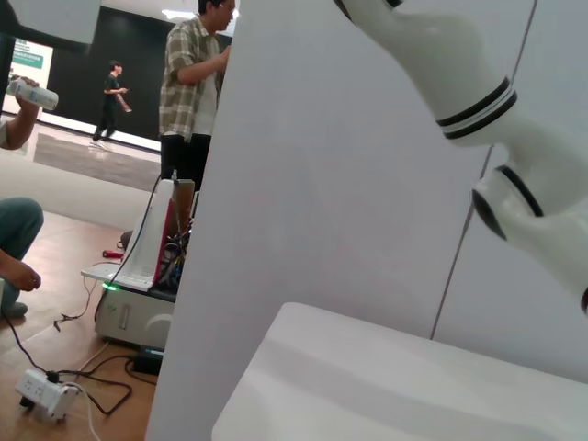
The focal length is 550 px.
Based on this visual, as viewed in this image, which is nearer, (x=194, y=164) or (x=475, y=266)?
(x=475, y=266)

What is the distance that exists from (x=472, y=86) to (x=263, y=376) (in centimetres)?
31.0

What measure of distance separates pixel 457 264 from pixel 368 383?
0.841ft

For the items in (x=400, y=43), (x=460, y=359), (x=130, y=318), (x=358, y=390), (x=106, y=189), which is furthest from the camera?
(x=106, y=189)

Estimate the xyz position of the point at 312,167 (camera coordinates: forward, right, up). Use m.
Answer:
(0.758, 0.017, 0.075)

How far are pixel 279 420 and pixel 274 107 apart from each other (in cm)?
44.3

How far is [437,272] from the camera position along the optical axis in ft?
2.46

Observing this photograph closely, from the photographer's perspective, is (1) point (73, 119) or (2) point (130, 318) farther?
(1) point (73, 119)

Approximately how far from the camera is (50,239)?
2.77m

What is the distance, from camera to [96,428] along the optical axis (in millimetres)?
1437

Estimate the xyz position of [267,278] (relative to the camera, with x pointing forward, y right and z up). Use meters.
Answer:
(0.786, -0.046, -0.080)

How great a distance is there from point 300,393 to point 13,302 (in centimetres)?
170.7

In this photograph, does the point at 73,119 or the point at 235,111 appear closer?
the point at 235,111

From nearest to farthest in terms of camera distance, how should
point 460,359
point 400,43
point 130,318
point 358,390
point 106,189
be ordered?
point 400,43 → point 358,390 → point 460,359 → point 130,318 → point 106,189

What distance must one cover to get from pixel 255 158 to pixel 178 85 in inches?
58.85

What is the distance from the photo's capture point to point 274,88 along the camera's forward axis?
2.472 feet

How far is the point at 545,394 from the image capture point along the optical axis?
0.66 metres

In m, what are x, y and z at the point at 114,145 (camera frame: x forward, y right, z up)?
(4.478, -1.487, 0.617)

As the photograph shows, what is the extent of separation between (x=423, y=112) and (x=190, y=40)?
5.289ft

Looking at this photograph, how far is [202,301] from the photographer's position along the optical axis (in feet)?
2.65

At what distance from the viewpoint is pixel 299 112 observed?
75.2cm

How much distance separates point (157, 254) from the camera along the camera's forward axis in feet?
6.25

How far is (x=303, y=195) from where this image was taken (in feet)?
2.50
